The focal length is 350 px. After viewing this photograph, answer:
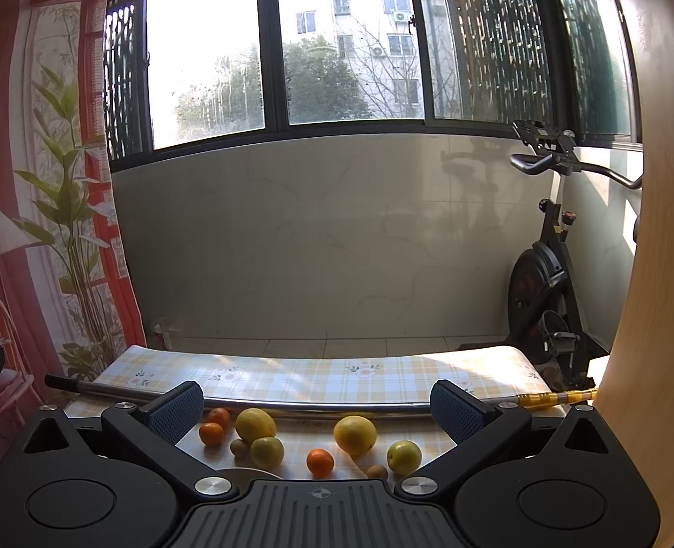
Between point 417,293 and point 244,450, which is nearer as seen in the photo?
point 244,450

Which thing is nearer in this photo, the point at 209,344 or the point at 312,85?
the point at 312,85

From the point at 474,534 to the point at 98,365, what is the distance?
1.256 m

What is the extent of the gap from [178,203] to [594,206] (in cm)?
191.8

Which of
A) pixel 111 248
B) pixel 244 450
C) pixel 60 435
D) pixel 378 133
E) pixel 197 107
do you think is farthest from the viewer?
pixel 197 107

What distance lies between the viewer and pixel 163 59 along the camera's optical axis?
153.0 centimetres

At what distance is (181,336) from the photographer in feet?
5.985

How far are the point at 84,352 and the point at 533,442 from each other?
1.218 meters

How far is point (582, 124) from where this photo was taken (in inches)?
52.02

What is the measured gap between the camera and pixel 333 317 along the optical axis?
173.1 centimetres

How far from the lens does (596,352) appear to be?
0.815m

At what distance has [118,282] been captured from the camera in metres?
1.062

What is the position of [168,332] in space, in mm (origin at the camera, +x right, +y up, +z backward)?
(-914, -306, -1739)

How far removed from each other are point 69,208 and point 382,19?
5.195 feet

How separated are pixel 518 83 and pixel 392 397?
177.5 centimetres

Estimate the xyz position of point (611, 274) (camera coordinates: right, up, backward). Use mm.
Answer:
(1056, 24, -1042)

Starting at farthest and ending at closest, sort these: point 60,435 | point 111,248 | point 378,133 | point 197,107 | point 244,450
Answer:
point 197,107, point 378,133, point 111,248, point 244,450, point 60,435

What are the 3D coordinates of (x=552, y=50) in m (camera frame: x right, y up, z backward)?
(1.140, 1.194, -1.303)

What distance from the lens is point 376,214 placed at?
156.6 centimetres

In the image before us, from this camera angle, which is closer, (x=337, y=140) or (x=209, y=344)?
(x=337, y=140)

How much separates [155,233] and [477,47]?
197.4 centimetres

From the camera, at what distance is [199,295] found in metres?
1.760

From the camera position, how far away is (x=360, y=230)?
5.233 feet
